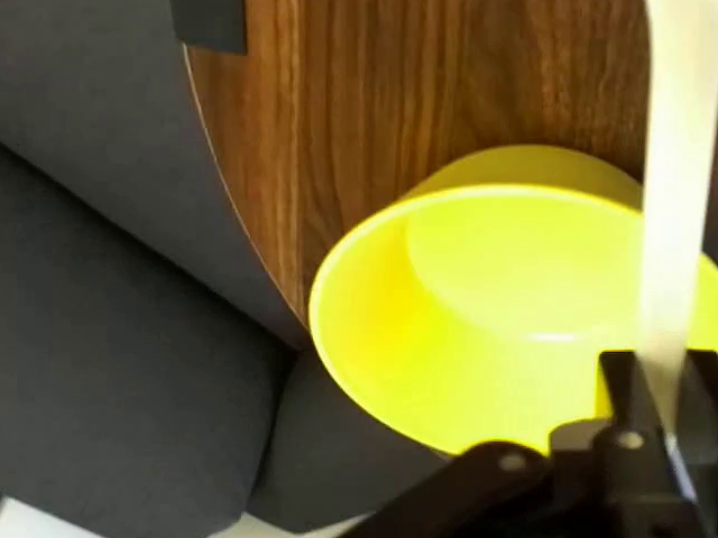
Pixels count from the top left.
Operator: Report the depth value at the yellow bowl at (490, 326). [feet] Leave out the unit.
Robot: 1.4
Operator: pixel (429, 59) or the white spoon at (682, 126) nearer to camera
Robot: white spoon at (682, 126)
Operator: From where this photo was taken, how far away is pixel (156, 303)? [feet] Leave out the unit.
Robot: 4.8
